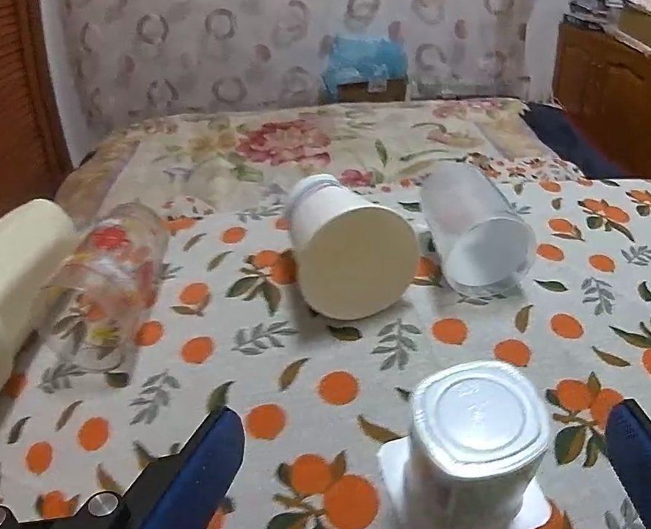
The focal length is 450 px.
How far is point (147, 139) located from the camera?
123.5 cm

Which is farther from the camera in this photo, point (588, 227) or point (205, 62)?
point (205, 62)

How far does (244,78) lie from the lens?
6.518 ft

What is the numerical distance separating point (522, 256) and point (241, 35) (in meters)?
1.982

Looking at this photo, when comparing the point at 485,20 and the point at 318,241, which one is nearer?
the point at 318,241

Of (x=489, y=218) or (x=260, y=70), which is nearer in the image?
(x=489, y=218)

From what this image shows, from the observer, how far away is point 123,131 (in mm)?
1300

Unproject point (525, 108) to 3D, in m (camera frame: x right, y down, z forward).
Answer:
(0.633, -0.522, 1.313)

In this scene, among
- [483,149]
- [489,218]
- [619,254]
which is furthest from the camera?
[483,149]

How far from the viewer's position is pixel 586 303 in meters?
0.252

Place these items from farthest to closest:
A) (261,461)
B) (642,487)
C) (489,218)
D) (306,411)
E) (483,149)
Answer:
(483,149) > (489,218) > (306,411) > (261,461) > (642,487)

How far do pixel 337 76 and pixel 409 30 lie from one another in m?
0.416

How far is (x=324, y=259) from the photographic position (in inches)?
9.37

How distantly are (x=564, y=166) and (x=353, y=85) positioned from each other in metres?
1.123

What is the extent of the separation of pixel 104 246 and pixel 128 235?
2.3cm

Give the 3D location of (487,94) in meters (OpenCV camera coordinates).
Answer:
(0.760, -0.848, 1.997)

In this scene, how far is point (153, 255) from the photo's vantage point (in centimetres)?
28.7

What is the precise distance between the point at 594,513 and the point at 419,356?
0.123m

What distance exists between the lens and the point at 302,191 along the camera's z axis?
0.289m

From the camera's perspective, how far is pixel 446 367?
229 millimetres

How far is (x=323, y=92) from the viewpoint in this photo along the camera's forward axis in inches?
77.47

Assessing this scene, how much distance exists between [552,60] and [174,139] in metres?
1.877

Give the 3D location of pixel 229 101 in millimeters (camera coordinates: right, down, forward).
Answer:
(-488, -770, 2043)
